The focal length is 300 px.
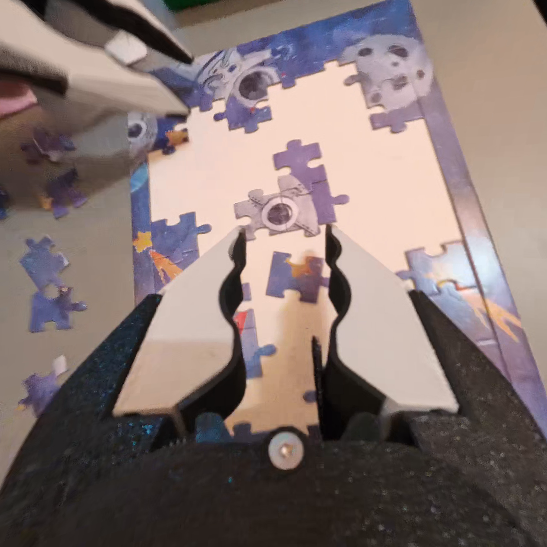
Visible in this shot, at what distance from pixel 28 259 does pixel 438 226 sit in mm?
276

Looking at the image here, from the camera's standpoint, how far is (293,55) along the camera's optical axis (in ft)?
0.675

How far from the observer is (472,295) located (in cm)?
15.5

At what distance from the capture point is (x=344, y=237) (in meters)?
0.120

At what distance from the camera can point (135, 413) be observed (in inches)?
2.56

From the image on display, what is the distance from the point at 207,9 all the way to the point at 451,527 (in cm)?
32.0

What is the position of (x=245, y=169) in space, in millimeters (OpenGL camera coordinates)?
(-18, 71, -200)

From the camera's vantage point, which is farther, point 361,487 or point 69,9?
point 69,9

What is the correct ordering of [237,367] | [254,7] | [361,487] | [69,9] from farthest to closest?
1. [254,7]
2. [69,9]
3. [237,367]
4. [361,487]

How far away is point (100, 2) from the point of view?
0.158 m

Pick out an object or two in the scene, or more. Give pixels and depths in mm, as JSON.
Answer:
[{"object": "puzzle", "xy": [447, 149], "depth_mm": 170}]

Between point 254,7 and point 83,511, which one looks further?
point 254,7

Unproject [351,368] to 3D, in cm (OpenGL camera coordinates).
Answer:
(1.9, -2.2, -7.0)

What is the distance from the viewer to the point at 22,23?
13.2cm

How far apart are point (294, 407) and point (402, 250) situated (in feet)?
0.349

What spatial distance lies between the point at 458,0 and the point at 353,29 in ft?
0.231

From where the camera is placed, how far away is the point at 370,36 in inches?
7.66

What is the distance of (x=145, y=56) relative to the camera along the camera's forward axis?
0.771 feet
